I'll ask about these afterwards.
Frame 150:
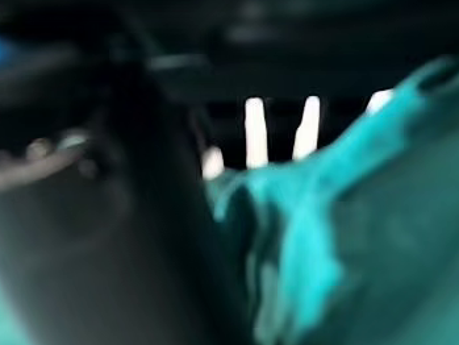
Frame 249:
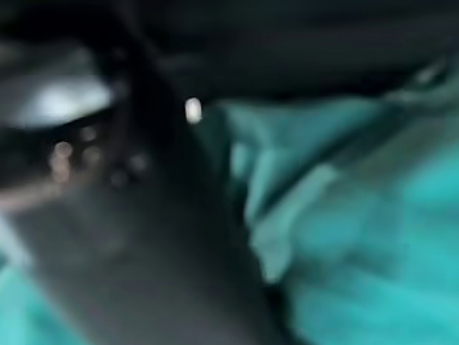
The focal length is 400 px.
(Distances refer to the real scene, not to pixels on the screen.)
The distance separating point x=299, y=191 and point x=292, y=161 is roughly 0.7 centimetres.
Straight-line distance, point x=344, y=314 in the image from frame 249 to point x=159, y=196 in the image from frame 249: 5.0 centimetres.
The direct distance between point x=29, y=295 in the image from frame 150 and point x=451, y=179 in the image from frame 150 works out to 9.3 centimetres.
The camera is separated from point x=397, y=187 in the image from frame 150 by 10.0 centimetres.
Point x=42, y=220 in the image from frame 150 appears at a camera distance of 5.6 centimetres.
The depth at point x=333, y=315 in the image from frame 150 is 8.8 centimetres.
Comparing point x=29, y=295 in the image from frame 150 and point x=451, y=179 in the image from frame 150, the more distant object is point x=451, y=179 in the image from frame 150.
